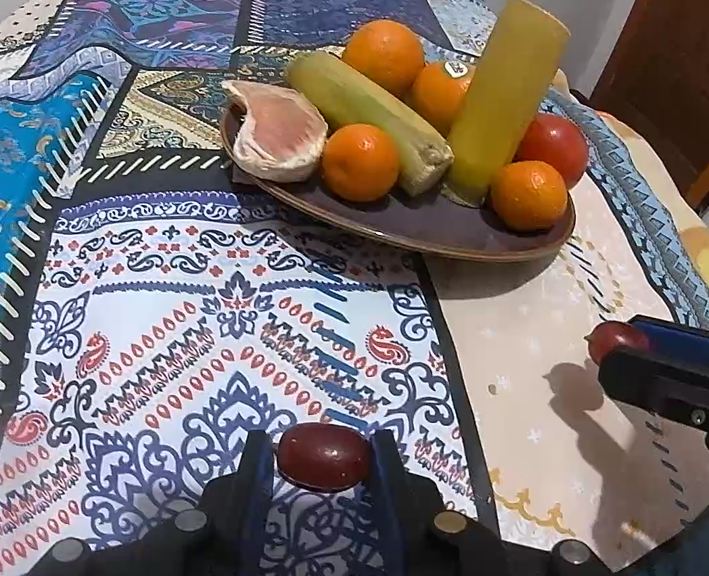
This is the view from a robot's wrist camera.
Do you have the patterned cloth in sight? Write 1 for yes and 0 for no.
1

From the camera's point of view, is the point at (402, 293) more than 40 cm away? Write 1 for yes and 0 for no.
0

I'm wondering how far the point at (596, 233) is from the point at (308, 373).
20.5 cm.

Is the dark red fruit near (324, 456) more than 20 cm from where the picture was taken? Write 1 for yes and 0 for no.
0

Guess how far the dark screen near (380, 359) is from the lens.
Dark screen not found.

